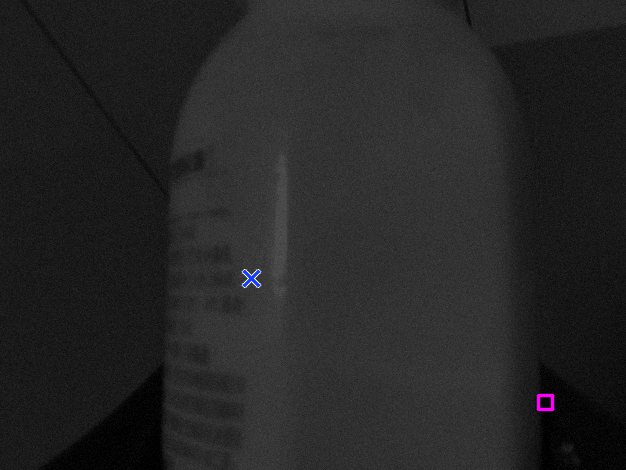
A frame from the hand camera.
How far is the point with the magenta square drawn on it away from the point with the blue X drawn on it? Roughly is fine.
around 5cm
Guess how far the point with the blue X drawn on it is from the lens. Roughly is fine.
around 7cm
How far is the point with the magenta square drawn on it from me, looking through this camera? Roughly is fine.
around 7cm
